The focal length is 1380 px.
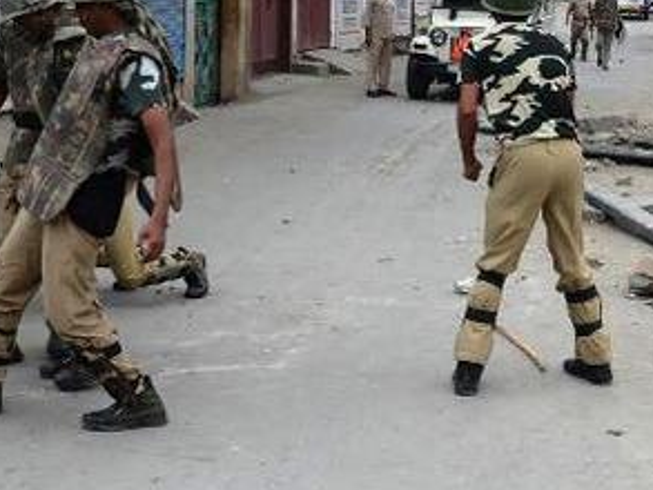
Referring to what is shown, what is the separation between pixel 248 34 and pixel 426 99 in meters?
2.78

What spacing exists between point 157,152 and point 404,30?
30866mm

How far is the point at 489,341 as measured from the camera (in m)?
5.71

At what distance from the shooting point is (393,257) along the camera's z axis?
871 centimetres

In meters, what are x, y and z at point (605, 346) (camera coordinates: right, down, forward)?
(1.19, 0.43, 5.94)

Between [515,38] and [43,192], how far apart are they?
215 centimetres

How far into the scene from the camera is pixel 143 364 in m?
6.17

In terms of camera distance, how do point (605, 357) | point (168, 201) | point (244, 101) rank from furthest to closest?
1. point (244, 101)
2. point (605, 357)
3. point (168, 201)

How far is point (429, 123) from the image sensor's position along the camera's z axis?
16772 millimetres

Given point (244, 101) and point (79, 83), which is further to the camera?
point (244, 101)

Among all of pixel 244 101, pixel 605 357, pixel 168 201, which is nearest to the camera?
pixel 168 201

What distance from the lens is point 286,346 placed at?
6521 millimetres

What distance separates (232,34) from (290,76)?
15.8ft

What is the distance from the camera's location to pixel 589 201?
34.0ft

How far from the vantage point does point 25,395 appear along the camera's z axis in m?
5.66

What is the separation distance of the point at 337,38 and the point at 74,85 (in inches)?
952

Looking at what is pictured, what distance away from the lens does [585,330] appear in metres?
5.92

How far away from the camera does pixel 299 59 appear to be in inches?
983

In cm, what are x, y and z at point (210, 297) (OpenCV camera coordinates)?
(-63, 28, 752)

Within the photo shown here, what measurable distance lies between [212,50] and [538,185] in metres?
13.9

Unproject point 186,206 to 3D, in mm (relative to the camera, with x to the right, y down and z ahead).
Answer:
(-1063, -296, 10426)
